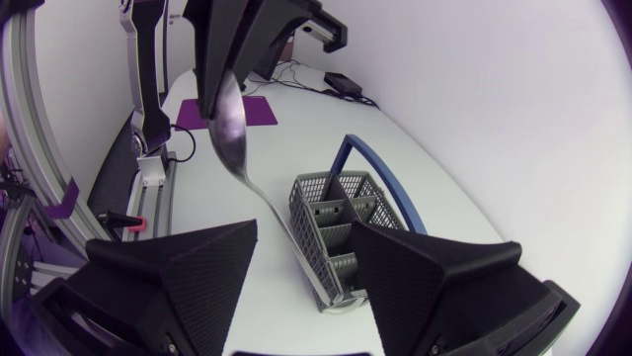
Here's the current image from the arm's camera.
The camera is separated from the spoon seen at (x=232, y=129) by 0.099 metres.
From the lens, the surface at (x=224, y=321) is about 0.069 metres away.
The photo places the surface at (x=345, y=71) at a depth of 1.321 metres.
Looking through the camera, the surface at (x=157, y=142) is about 0.377 metres away.
